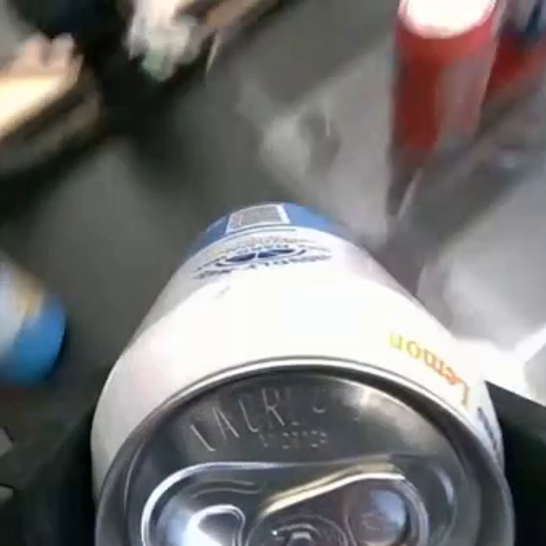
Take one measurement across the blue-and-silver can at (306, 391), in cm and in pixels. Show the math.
Real size ≈ 5.6 cm
Opposite edges: (103, 391), (487, 391)
Size in the image = 487 − 103 = 384 px
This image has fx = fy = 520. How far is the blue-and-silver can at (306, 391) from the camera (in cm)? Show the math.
Depth = focal length × real size ÷ size in the image = 520 × 5.6 ÷ 384 = 7.6 cm
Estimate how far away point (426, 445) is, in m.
0.069
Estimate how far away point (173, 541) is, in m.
0.073
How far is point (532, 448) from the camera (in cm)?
6.9
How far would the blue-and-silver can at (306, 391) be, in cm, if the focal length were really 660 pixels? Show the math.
Depth = focal length × real size ÷ size in the image = 660 × 5.6 ÷ 384 = 9.6 cm
